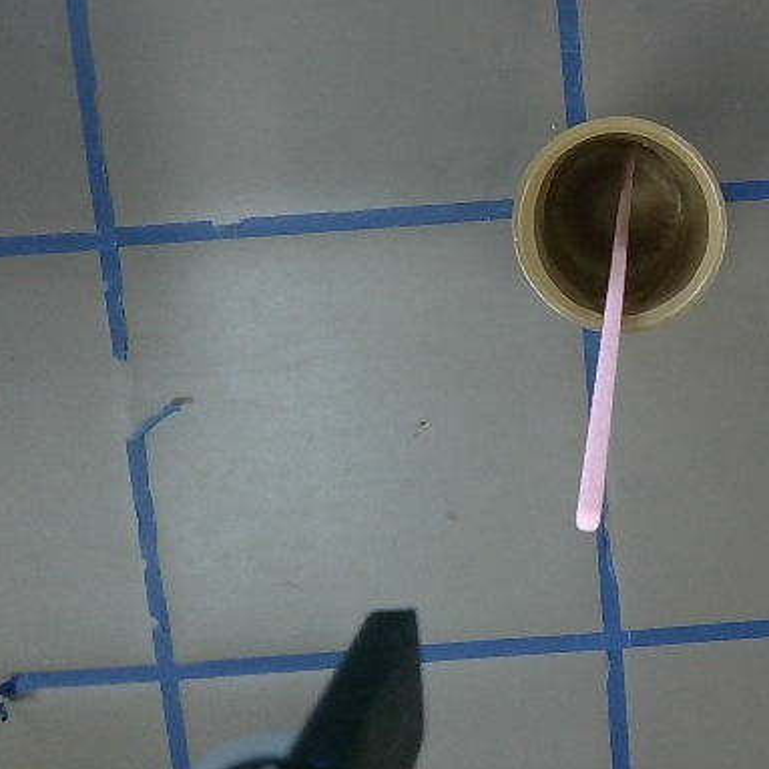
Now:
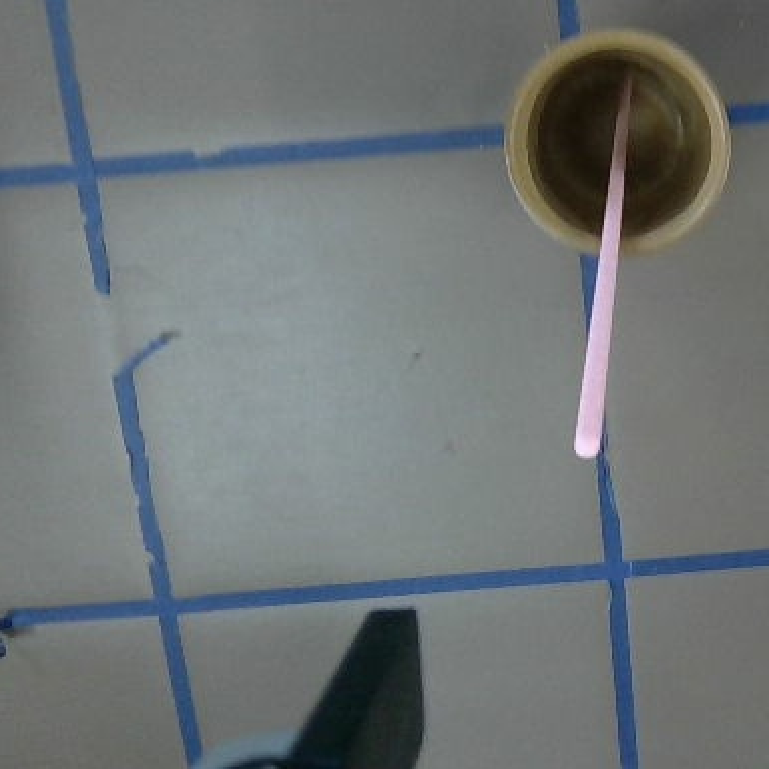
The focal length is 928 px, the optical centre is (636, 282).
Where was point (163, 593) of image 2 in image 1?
[166, 658]
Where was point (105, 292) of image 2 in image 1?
[122, 357]
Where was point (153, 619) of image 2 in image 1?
[155, 684]
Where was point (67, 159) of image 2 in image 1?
[91, 227]
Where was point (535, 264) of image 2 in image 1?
[538, 334]
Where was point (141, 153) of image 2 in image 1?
[162, 224]
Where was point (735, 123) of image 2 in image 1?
[732, 201]
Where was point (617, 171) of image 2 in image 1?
[619, 248]
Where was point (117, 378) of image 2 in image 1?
[130, 442]
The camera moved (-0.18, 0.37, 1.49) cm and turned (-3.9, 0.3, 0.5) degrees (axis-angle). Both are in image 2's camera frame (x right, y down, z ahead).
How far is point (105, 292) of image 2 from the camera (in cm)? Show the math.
In image 1: (122, 357)
Lens distortion: small
Corrected for the turn = (122, 357) rotated by (3.9, -0.3, -0.5) degrees = (118, 298)
Disparity in x = 118 - 105 = 13 px
Pixels from centre = 118 - 636 = -518 px
Depth = (focal length × move right - pixels from centre × move ahead) / disparity = (928 × (-0.18) - (-518) × 1.49) / 13 = (-167.04 - (-771.82)) / 13 = 604.78 / 13 = 46.5 cm
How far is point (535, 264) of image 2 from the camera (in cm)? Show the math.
In image 1: (538, 334)
Lens distortion: small
Corrected for the turn = (538, 334) rotated by (3.9, -0.3, -0.5) degrees = (533, 272)
Disparity in y = 272 - 264 = 8 px, too small to triangulate
Depth ≈ 47.3 cm
